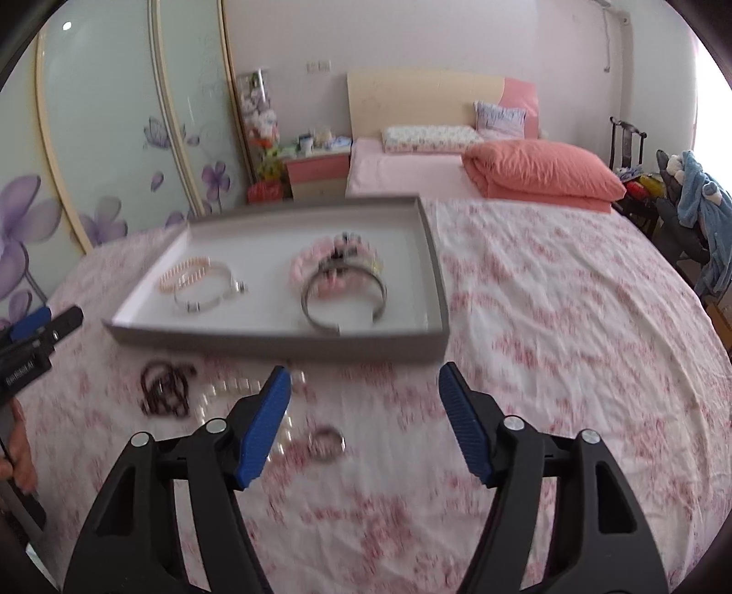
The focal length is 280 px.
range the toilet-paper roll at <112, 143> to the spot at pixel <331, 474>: can't see any toilet-paper roll
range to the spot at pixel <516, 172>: 88 centimeters
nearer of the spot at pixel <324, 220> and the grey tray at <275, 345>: the grey tray at <275, 345>
